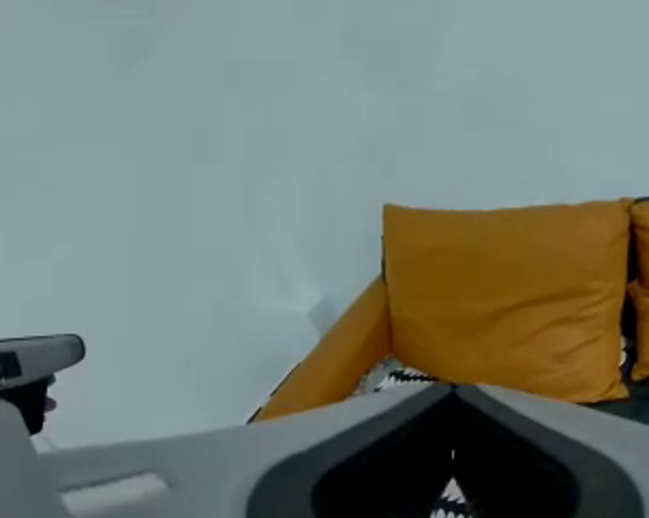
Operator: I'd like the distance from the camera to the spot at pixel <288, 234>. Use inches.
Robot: It's roughly 46.5 in from the lens.
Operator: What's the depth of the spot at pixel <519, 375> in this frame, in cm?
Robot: Its depth is about 49.5 cm.
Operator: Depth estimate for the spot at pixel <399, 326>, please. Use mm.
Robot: About 721 mm.
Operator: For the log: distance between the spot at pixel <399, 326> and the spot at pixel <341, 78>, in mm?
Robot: They're about 602 mm apart.
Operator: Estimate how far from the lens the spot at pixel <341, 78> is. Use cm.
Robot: Somewhere near 73.8 cm.
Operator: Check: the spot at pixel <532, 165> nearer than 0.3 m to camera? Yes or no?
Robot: no
